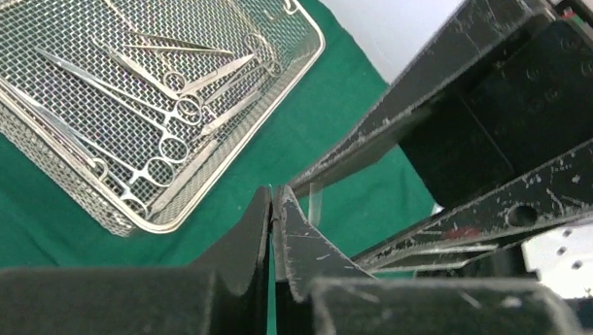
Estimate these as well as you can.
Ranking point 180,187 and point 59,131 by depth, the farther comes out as point 180,187.
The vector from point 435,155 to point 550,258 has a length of 37.7cm.
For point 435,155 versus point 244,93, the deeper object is point 244,93.
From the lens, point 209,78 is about 46.1cm away.
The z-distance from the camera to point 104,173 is 29.6cm.
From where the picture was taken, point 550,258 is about 48.8cm away.
